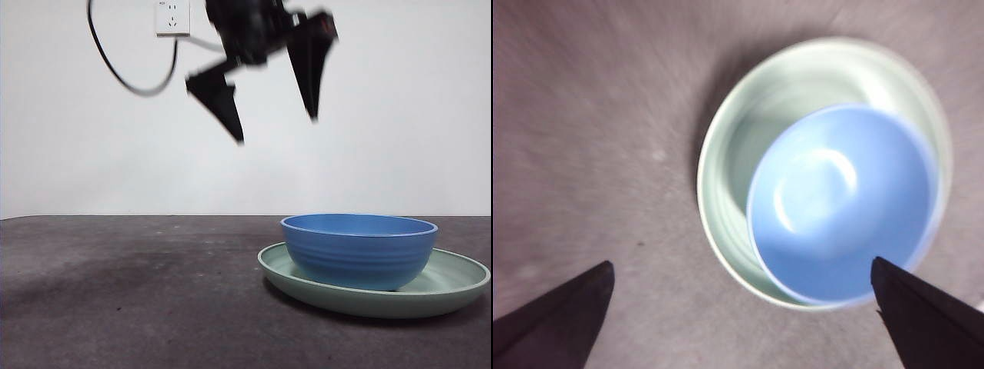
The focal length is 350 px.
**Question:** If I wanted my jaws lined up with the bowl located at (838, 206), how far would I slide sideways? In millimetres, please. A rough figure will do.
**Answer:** 76 mm right.

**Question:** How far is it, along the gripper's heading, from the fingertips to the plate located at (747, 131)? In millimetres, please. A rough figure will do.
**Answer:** Approx. 159 mm.

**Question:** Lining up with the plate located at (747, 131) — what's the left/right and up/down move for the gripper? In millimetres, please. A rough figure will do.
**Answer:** 1 mm right; 16 mm up.

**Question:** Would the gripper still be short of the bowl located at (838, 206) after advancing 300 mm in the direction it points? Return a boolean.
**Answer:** False

